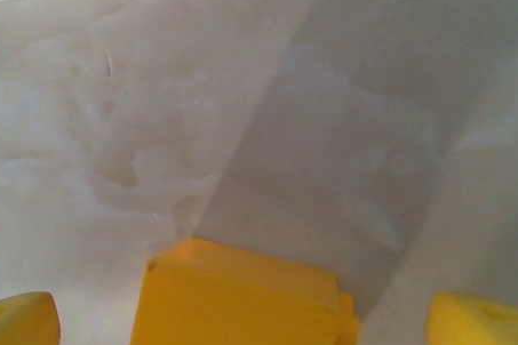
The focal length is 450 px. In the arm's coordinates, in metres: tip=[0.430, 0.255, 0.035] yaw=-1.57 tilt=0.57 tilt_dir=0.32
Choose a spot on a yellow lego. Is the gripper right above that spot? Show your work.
Yellow lego: at (241, 331)
Spot straight below the gripper: (243, 315)
Gap right in the image ≈ 0.002 m
Gap up in the image ≈ -0.001 m
Image right, in the arm's axes = (cos(yaw), sin(yaw)) = (cos(-1.57), sin(-1.57)) = (0.001, -1.000)
Image up, in the arm's axes = (-sin(yaw), cos(yaw)) = (1.000, 0.001)
Move = gap right · image right + gap up · image up = 0.002 · (0.001, -1.000) + (-0.001) · (1.000, 0.001) = (-0.001, -0.002) m
Target = tip + move = (0.430, 0.255) + (-0.001, -0.002) = (0.429, 0.253) m
Length of the move = √((-0.001)² + (-0.002)²) = 0.002 m
Lined up (within 0.02 m)? 0.002 < 0.02, so yes
